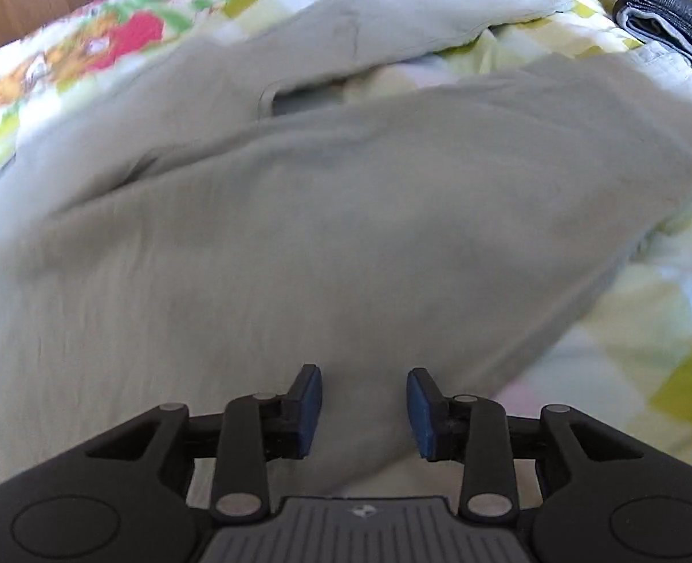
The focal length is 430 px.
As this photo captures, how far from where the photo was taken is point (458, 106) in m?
0.224

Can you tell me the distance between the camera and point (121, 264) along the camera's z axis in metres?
0.179

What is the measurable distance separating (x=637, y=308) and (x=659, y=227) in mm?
54

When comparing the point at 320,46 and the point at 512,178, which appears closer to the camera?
the point at 512,178

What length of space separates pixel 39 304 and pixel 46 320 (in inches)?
0.46

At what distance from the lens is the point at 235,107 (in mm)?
250

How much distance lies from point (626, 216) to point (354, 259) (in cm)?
13.5

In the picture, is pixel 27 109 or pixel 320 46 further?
pixel 27 109

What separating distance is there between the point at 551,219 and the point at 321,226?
10.4 centimetres

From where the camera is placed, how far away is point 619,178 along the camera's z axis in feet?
0.619

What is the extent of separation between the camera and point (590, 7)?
36.5 centimetres

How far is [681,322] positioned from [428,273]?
123mm

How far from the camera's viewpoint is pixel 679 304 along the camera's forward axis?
15.7 centimetres

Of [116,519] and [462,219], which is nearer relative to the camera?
[116,519]

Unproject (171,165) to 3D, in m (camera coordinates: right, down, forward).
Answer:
(-0.091, -0.060, 0.204)

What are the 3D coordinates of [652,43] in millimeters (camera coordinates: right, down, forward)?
(317, -250, 309)

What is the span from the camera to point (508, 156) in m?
0.201

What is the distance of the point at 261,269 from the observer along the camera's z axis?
17.4cm

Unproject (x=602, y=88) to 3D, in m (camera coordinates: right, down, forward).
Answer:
(0.176, -0.134, 0.235)

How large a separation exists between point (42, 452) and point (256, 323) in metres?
0.110

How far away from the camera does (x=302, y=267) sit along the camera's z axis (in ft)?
0.568

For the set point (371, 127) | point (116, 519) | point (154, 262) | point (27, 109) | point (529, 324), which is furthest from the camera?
point (27, 109)

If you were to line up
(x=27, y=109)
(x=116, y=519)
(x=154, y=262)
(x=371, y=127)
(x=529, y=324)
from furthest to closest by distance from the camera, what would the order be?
(x=27, y=109) > (x=371, y=127) > (x=154, y=262) > (x=529, y=324) > (x=116, y=519)
